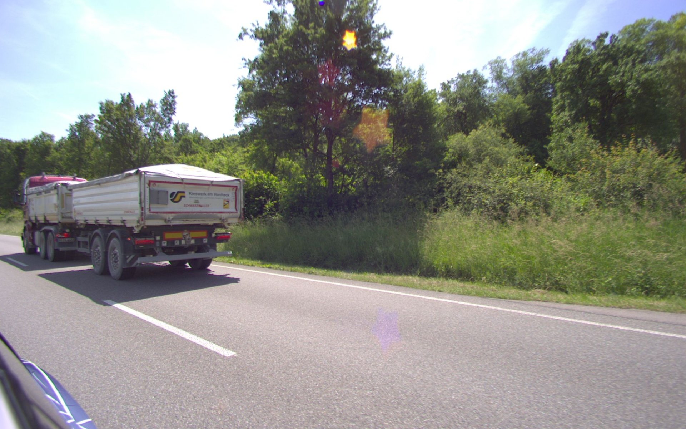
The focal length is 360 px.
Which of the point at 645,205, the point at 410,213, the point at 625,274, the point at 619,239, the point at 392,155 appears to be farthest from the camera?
the point at 392,155

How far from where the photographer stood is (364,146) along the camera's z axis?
19.1 meters

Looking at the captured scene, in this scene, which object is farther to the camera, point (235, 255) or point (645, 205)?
point (645, 205)

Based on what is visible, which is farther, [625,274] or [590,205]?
[590,205]

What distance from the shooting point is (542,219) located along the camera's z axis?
11150mm

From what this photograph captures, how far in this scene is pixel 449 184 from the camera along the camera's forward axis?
50.5ft

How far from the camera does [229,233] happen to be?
308 inches

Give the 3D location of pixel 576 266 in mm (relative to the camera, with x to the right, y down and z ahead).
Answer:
(5776, 1258, 8638)

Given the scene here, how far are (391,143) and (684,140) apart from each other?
1656 inches

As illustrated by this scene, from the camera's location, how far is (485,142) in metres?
15.3

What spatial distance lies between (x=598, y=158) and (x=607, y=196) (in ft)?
5.22

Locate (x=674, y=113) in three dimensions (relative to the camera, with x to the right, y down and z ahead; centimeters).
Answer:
(2600, -746, 2750)

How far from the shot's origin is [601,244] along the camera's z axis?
29.5 ft

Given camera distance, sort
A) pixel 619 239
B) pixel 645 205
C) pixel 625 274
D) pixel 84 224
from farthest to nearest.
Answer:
1. pixel 84 224
2. pixel 645 205
3. pixel 619 239
4. pixel 625 274

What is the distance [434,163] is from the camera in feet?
52.7

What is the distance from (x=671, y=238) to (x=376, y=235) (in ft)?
26.2

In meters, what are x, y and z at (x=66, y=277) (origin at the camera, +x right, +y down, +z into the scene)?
(-7.11, 1.65, 9.34)

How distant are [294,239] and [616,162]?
1221cm

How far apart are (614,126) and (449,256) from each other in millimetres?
27256

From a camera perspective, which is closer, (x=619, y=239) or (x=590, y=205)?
(x=619, y=239)

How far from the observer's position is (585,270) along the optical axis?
8279 mm

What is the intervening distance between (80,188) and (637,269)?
14.9m

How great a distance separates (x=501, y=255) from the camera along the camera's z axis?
9.58 meters
